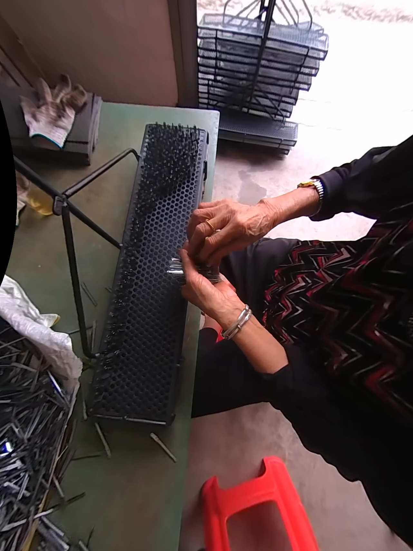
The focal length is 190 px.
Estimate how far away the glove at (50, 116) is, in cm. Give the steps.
Edges: (61, 75), (61, 149)
Actual size ≈ 18.2 cm
Apparent size = 149 − 75 = 74 px
Distance = focal length × actual size ÷ apparent size = 190 × 18.2 ÷ 74 = 46.7 cm
